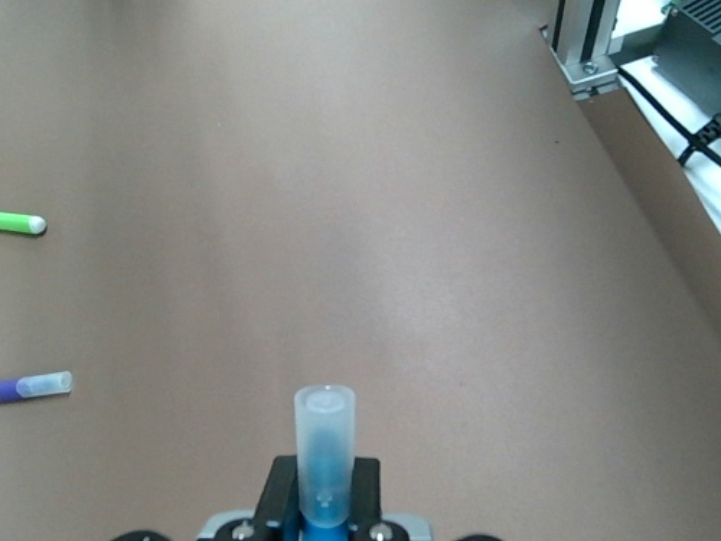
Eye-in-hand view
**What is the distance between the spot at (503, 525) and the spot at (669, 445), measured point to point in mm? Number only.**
111

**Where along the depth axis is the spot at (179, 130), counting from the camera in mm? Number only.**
518

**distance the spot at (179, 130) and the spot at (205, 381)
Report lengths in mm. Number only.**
247

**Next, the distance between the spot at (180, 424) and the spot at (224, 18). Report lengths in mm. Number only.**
417

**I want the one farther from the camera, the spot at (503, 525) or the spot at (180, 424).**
spot at (180, 424)

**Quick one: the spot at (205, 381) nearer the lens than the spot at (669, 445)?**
No.

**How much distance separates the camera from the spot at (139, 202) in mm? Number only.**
484

